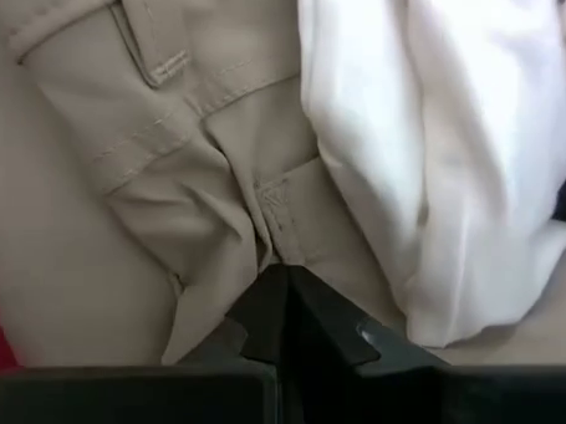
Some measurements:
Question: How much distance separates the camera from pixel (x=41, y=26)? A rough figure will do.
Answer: 103 millimetres

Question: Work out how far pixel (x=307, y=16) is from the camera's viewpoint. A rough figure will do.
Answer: 104 millimetres

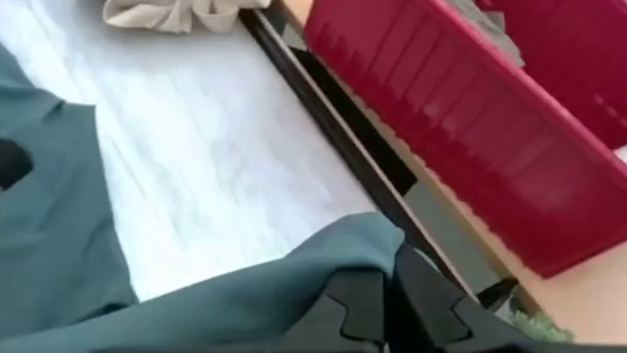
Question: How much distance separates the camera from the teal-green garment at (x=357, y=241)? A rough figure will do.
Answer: 99 millimetres

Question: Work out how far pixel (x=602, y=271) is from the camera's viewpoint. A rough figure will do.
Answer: 625 millimetres

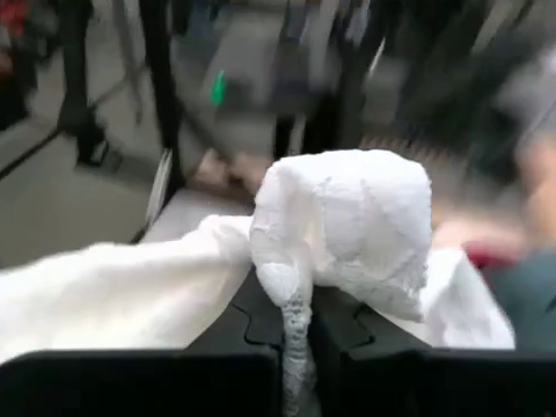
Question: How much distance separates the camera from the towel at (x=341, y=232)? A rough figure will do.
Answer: 86 millimetres

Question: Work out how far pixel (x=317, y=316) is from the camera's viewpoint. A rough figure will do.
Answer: 70 millimetres

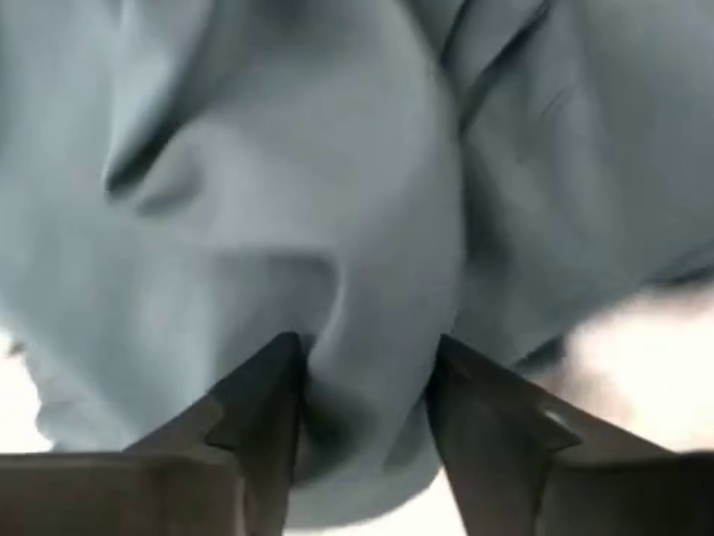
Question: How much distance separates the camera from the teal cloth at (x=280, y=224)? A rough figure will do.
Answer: 98 millimetres

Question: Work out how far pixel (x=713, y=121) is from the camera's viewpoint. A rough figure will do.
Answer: 90 millimetres

